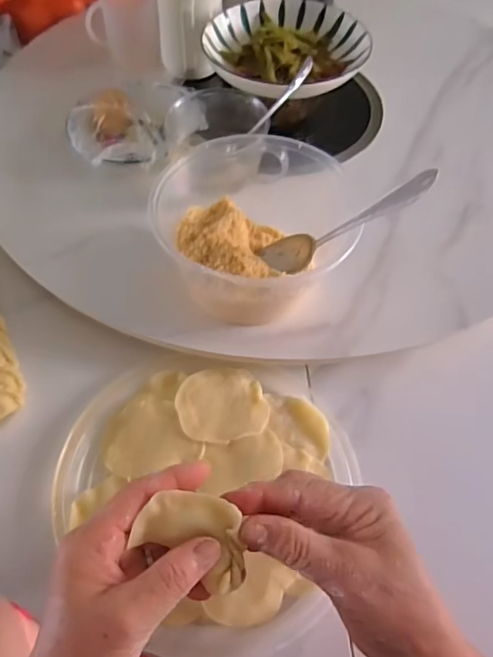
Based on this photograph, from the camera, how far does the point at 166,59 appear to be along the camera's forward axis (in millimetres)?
652

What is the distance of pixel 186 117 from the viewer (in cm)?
53.9

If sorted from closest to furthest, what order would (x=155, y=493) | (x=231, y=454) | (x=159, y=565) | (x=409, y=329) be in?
(x=159, y=565), (x=155, y=493), (x=231, y=454), (x=409, y=329)

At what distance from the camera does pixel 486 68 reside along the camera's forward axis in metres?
0.719

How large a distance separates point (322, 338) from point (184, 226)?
0.159 meters

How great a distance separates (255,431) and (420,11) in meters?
0.719

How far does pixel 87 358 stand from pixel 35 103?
0.417 m

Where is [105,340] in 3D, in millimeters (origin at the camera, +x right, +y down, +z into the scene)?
(-140, 13, 462)

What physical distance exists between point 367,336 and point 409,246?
0.399 ft

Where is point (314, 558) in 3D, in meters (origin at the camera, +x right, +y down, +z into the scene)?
(0.035, 0.121, 0.250)

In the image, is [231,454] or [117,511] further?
[231,454]

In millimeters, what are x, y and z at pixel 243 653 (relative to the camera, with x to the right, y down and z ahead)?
(-3, 226, 324)

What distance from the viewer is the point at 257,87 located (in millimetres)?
548

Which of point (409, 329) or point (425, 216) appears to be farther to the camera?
point (425, 216)

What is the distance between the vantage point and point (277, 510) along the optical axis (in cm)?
27.2

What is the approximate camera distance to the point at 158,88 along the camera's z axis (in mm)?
617

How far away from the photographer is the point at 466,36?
2.496 feet

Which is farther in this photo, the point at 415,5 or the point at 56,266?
the point at 415,5

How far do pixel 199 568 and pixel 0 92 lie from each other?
0.657m

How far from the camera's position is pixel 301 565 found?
0.819 feet

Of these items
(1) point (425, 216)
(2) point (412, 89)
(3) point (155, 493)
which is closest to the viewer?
(3) point (155, 493)

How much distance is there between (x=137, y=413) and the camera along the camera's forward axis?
1.326ft
